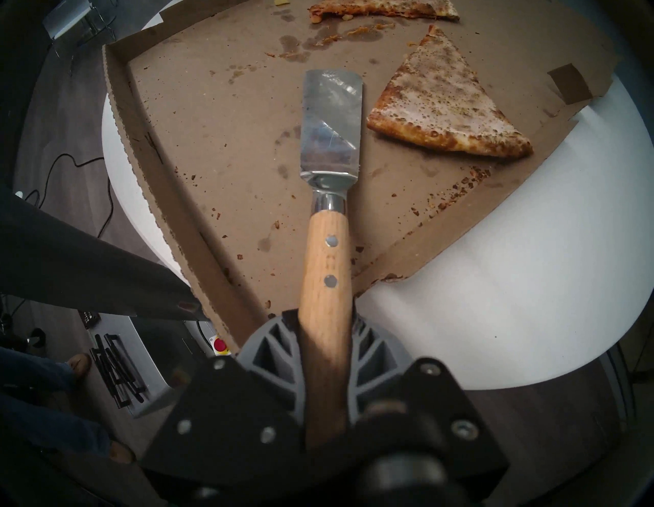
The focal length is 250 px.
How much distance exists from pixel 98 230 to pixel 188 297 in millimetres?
901

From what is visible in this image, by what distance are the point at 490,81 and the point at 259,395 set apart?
337 millimetres

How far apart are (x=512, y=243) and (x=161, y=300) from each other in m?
0.60

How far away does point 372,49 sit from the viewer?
0.801 ft

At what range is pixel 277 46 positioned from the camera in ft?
0.83

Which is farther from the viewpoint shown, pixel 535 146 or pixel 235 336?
pixel 535 146

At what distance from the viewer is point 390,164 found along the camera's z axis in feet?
0.64

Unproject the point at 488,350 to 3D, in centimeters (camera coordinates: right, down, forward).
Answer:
(11.1, 7.0, 15.3)

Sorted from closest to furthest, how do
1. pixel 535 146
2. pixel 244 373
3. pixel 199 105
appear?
pixel 244 373, pixel 535 146, pixel 199 105

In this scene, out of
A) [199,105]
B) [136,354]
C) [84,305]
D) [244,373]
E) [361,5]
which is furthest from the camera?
[136,354]

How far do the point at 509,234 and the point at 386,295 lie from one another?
0.11m

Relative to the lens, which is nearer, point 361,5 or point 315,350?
point 315,350

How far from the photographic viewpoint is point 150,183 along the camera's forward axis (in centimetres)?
15.4

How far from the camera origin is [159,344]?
0.60 meters

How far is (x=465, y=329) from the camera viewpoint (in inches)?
6.22

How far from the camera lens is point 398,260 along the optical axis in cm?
15.6

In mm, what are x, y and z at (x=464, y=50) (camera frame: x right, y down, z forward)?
(166, -231, 245)

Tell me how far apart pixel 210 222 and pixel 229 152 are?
0.07 meters

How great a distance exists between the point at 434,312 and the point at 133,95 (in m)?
0.38

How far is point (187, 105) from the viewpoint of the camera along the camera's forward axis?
0.23m

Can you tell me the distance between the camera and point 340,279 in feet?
0.34

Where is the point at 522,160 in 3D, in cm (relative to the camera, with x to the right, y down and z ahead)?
(15.7, -6.9, 17.3)
